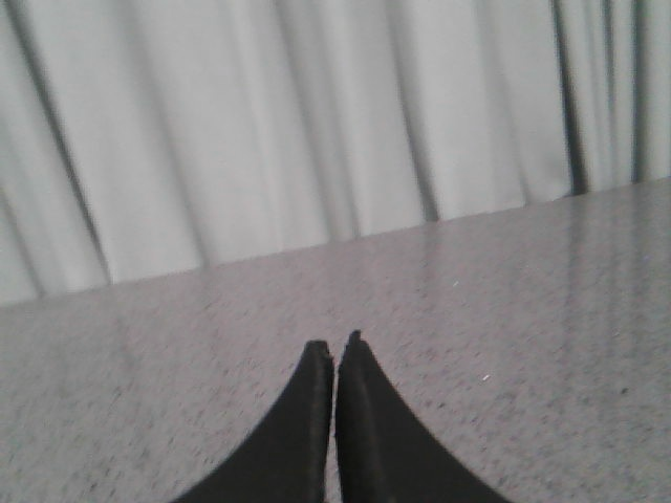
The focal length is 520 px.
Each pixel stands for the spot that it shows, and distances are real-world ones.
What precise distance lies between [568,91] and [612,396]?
0.537 metres

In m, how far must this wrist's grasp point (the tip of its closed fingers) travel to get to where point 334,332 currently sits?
0.315

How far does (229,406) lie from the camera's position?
34.5 cm

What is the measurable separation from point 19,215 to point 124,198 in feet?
0.347

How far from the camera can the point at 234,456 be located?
0.233 ft

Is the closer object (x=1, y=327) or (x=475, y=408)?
(x=475, y=408)

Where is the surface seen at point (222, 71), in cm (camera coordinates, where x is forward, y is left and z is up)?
(58.3, 12.8, 17.8)

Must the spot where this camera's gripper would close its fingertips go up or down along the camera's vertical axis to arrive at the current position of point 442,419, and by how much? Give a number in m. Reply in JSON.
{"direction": "down", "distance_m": 0.079}

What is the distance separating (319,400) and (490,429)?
243 millimetres

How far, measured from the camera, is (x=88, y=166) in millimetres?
547

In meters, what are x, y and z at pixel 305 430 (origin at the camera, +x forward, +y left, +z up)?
(0.078, 0.005, -0.030)

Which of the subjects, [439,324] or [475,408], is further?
[439,324]

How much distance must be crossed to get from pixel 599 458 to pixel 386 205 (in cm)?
43.0

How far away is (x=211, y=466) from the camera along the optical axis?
292 millimetres

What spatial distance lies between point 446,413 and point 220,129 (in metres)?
0.414

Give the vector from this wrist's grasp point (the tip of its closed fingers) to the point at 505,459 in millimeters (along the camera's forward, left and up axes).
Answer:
(156, -89, -86)

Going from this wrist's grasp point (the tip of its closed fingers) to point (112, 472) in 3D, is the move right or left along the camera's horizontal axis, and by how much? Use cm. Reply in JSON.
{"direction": "left", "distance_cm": 12.7}

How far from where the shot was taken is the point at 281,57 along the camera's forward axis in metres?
0.576

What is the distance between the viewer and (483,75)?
63.8 cm

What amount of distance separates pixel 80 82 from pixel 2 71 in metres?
0.068

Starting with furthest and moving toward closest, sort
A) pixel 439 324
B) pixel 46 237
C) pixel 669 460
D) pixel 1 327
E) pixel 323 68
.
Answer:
pixel 323 68 > pixel 46 237 > pixel 1 327 > pixel 439 324 > pixel 669 460

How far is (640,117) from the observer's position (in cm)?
78.1

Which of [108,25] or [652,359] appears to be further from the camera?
[108,25]

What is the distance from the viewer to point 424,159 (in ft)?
2.233

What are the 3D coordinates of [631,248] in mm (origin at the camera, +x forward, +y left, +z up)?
(531, -301, -19)

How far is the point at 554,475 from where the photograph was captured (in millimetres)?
259

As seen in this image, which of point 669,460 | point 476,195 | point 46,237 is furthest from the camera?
point 476,195
